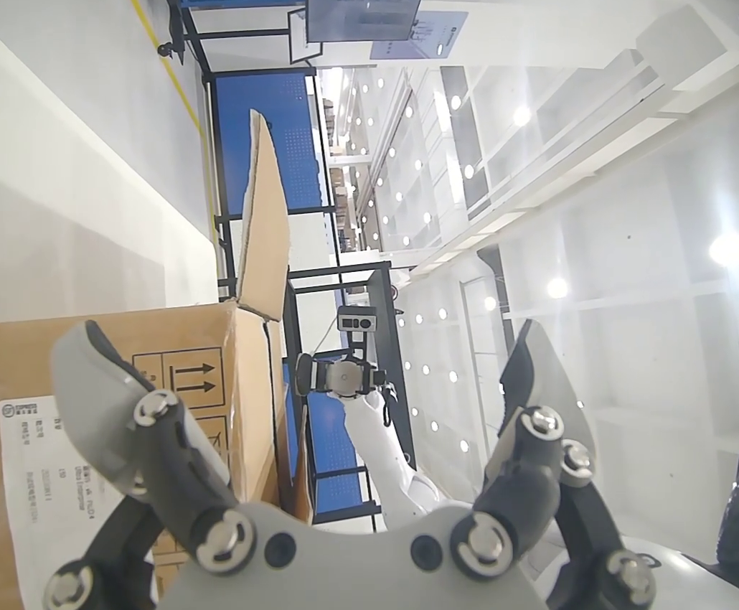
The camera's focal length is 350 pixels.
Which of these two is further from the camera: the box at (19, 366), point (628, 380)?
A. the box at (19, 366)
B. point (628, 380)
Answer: B
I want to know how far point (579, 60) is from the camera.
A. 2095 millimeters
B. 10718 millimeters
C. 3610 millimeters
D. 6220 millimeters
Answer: C
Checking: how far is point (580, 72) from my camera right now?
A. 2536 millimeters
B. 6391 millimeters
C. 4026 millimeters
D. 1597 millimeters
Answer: C
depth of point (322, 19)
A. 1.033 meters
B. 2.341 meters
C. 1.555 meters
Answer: B
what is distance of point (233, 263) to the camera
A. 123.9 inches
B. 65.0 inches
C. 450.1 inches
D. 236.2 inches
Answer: A
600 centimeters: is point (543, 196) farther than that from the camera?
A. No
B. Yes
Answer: A
